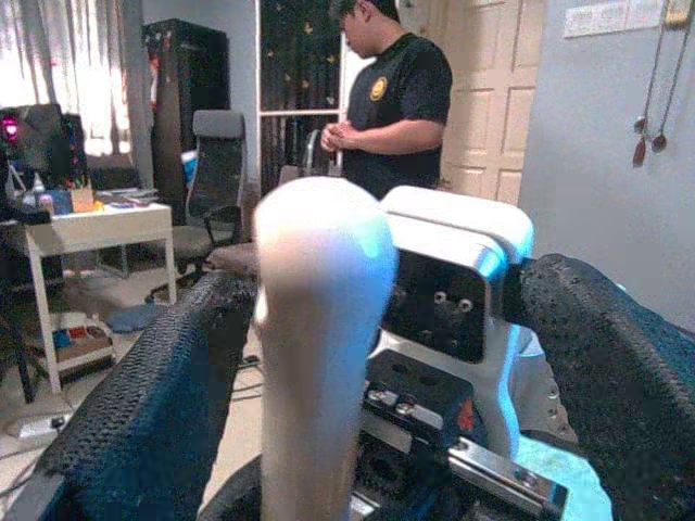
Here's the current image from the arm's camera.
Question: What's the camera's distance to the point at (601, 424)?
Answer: about 0.07 m

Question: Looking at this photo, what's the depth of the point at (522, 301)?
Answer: about 0.13 m

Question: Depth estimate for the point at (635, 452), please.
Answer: about 0.07 m

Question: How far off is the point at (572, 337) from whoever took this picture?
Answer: about 0.09 m

